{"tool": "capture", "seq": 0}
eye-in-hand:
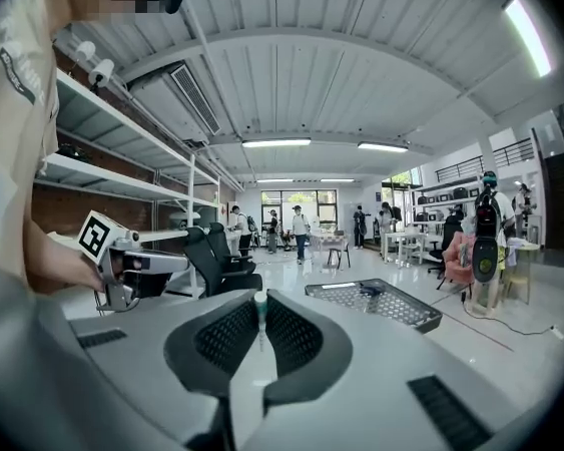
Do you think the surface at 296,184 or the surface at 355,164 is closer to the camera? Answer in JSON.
{"value": "surface at 355,164"}
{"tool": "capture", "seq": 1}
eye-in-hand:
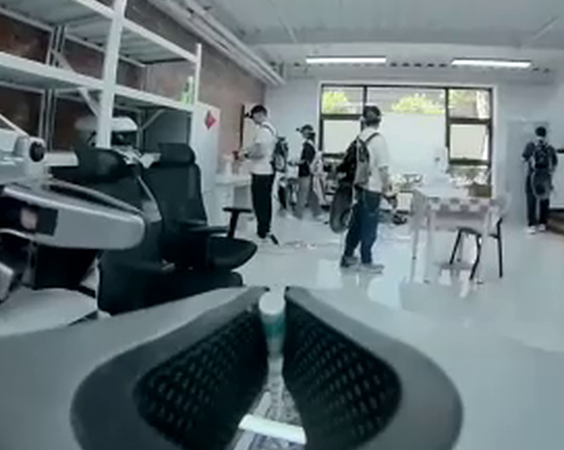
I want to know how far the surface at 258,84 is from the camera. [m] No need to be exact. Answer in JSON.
{"value_m": 5.0}
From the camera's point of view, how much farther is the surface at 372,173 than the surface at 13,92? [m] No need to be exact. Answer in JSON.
{"value_m": 1.4}
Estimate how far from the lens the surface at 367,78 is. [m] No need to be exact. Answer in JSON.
{"value_m": 4.3}
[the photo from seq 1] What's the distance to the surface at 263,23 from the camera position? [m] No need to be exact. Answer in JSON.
{"value_m": 3.7}
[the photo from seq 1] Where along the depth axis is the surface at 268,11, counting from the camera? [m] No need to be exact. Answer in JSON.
{"value_m": 3.3}
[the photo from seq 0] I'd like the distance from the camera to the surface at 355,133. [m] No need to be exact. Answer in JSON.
{"value_m": 2.7}
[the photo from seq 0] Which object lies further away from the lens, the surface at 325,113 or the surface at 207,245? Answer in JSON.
{"value": "surface at 325,113"}
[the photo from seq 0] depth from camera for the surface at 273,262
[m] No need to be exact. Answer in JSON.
{"value_m": 4.2}
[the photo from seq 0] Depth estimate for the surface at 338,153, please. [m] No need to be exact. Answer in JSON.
{"value_m": 3.7}
